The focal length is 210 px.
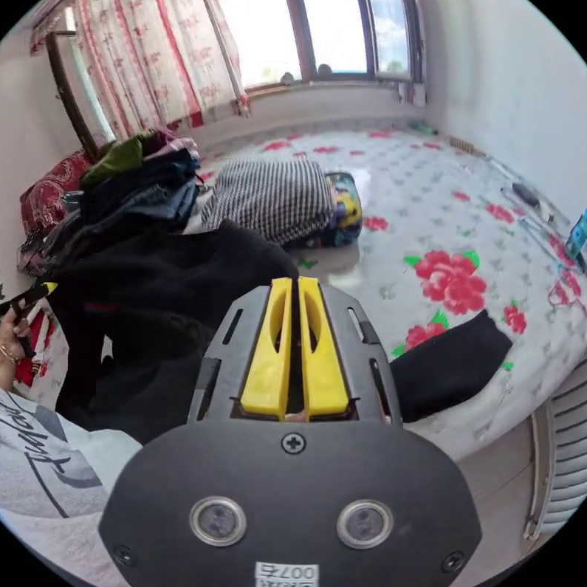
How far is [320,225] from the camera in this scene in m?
0.44

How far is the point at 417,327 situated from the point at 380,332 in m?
0.08

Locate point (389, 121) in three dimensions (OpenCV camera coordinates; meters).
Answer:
(0.836, -1.427, 1.267)

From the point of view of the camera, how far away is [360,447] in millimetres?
43

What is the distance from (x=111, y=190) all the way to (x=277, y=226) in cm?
46.5

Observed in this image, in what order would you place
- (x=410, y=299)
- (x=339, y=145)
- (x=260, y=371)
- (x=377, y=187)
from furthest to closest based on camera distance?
1. (x=339, y=145)
2. (x=377, y=187)
3. (x=410, y=299)
4. (x=260, y=371)

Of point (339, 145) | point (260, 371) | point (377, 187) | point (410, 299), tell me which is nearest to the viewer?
point (260, 371)

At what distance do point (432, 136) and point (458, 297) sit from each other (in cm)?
150.0

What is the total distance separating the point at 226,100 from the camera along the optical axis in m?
1.06

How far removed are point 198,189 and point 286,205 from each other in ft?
1.46

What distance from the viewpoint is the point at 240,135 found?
4.317 feet

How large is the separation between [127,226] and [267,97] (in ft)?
4.69

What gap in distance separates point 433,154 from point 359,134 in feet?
1.79

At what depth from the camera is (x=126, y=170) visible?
36.6cm

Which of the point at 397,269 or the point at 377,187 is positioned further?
the point at 377,187

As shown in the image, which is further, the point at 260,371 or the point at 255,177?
the point at 255,177

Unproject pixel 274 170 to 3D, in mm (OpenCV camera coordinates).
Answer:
(-46, -309, 464)

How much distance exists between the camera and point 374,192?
673 mm

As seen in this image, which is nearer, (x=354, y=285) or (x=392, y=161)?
(x=354, y=285)

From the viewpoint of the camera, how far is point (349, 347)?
2.96 inches

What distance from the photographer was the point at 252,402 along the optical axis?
0.06m

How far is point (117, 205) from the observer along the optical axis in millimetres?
406

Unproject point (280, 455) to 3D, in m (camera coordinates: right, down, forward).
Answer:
(-0.003, 0.040, 0.043)
